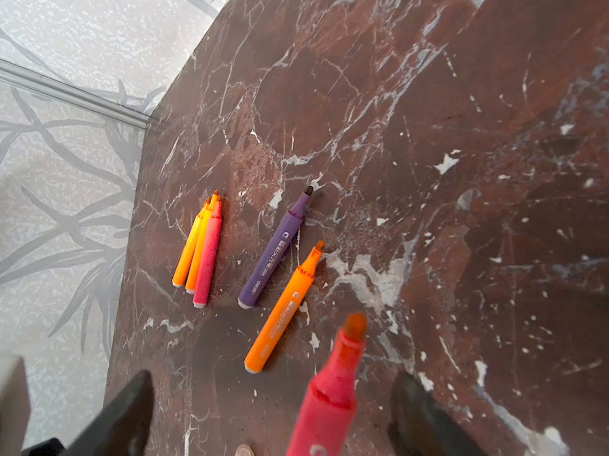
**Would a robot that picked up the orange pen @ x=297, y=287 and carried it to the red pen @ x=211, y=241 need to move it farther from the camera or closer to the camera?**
Farther

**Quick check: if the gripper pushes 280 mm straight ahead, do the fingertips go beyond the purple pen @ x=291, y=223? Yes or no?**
Yes

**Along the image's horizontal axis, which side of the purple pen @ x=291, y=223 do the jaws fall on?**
Left

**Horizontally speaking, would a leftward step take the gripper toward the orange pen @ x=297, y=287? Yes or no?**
No

